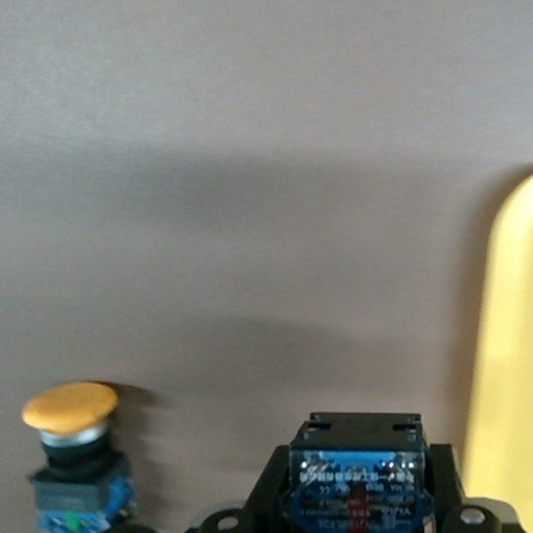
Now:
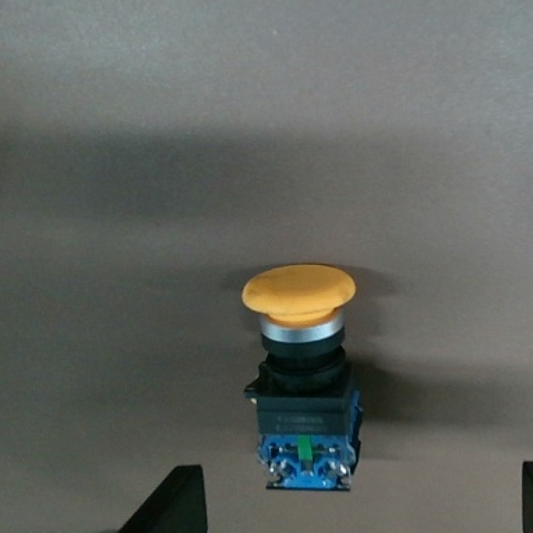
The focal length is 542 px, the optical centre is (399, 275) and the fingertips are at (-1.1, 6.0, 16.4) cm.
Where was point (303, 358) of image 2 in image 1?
[70, 456]
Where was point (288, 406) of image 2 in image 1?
[59, 490]
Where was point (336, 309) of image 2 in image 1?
[97, 420]
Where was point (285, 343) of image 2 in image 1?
[54, 447]
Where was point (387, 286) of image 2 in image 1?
[147, 400]
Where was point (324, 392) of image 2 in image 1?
[85, 480]
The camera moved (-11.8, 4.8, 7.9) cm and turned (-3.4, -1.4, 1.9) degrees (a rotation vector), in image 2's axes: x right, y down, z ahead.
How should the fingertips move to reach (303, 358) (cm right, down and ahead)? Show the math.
Same point in image 1: (70, 456)
Lens distortion: small
Without the rotation = (70, 456) rotated by (3.4, 1.4, -1.9) degrees = (99, 429)
Disparity in x = 99 - 303 = -204 px
Pixels from centre = 99 - 399 = -300 px
Depth = (focal length * move right - pixels from centre * move ahead) / disparity = (542 * (-11.8) - (-300) * 7.9) / (-204) = (-6395.6 - (-2370)) / (-204) = -4025.6 / (-204) = 19.7 cm
Right of the camera = (x - centre x) * depth / focal length = (303 - 399) * 19.7 / 542 = -3.5 cm
Down from the camera = (y - centre y) * depth / focal length = (358 - 275) * 19.7 / 542 = 3.0 cm
Offset = (right, down, depth) - fingertips = (-3.5, 3.0, 19.7) - (-1.1, 6.0, 16.4) = (-2.4, -3.0, 3.3) cm
Would closing now pinch that exact spot? no
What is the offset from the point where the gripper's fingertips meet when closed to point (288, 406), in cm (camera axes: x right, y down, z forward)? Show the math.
Same point in image 1: (59, 490)
Lens distortion: small
Without the rotation = (59, 490) rotated by (3.4, 1.4, -1.9) degrees = (91, 461)
Disparity in x = 91 - 288 = -197 px
Pixels from centre = 91 - 399 = -308 px
Depth = (focal length * move right - pixels from centre * move ahead) / disparity = (542 * (-11.8) - (-308) * 7.9) / (-197) = (-6395.6 - (-2433.2)) / (-197) = -3962.4 / (-197) = 20.1 cm
Right of the camera = (x - centre x) * depth / focal length = (288 - 399) * 20.1 / 542 = -4.1 cm
Down from the camera = (y - centre y) * depth / focal length = (406 - 275) * 20.1 / 542 = 4.9 cm
Offset = (right, down, depth) - fingertips = (-4.1, 4.9, 20.1) - (-1.1, 6.0, 16.4) = (-3.0, -1.1, 3.7) cm
Would closing now pinch that exact spot? no
